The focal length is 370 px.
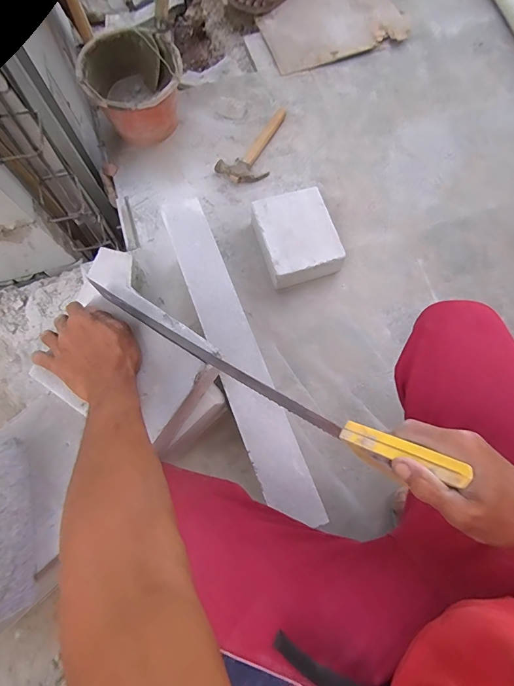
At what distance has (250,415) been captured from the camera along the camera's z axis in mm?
563

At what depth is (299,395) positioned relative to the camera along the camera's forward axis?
2.451ft

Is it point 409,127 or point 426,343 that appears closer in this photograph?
point 426,343

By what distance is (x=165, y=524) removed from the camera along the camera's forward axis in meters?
0.283

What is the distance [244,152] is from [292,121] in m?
0.154

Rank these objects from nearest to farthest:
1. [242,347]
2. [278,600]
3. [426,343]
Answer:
[278,600] < [426,343] < [242,347]

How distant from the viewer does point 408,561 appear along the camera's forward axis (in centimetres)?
41.8

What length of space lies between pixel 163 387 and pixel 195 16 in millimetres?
1394

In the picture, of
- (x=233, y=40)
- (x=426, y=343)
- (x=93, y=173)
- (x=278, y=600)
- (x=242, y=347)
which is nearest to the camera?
(x=278, y=600)

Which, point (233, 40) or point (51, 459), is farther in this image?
point (233, 40)

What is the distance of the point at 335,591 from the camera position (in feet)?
1.306

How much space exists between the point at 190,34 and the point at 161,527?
162.7 cm

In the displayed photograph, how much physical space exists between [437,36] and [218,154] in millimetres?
726

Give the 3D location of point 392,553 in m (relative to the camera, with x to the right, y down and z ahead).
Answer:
(0.154, 0.240, 0.425)

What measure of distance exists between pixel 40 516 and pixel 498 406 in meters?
0.603

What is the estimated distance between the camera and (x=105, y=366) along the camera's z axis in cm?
43.0

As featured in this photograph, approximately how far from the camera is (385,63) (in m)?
1.033

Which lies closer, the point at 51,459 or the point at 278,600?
the point at 278,600

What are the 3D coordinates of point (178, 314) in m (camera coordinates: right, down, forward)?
(-0.169, -0.062, 0.807)

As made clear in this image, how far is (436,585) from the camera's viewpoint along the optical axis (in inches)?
15.68

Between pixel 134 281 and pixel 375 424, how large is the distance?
0.576 m

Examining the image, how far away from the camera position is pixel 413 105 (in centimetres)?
100.1

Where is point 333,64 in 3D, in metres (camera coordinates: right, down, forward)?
(0.211, -0.763, 1.022)
